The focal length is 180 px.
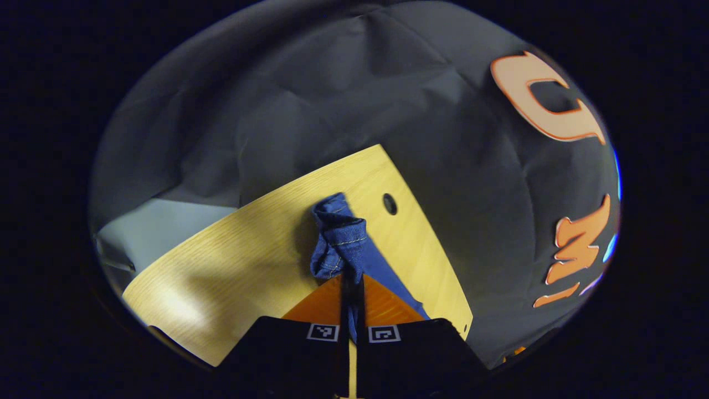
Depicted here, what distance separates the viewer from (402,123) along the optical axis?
1.364ft

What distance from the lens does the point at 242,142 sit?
0.52 meters

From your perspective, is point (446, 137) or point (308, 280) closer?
point (308, 280)

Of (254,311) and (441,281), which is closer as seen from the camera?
(254,311)

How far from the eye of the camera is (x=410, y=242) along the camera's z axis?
412 millimetres

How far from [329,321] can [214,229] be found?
0.504ft

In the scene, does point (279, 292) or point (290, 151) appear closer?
point (279, 292)

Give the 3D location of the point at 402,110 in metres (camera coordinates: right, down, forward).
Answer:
(0.128, -0.276, 0.392)

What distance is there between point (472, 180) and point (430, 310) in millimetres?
407

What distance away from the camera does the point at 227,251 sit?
0.463 feet

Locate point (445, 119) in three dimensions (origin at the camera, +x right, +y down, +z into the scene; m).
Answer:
(0.223, -0.230, 0.346)

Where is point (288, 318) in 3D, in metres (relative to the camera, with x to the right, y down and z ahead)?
(-0.034, 0.068, 0.069)

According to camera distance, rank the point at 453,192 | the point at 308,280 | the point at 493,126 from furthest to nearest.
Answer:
1. the point at 453,192
2. the point at 493,126
3. the point at 308,280

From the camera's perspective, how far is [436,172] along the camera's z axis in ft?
1.42

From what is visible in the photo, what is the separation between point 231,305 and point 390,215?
36.0 cm

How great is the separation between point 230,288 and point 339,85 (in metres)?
0.55

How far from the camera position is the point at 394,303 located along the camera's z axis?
88 mm

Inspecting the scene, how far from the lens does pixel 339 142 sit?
0.54 metres

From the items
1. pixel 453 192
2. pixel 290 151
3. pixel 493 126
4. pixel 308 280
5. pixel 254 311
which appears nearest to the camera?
pixel 254 311

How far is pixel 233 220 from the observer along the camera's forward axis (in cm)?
16.0

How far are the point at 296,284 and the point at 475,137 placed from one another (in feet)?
1.58

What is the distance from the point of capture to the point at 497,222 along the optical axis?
0.37 meters

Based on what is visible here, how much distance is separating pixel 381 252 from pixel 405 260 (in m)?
0.09
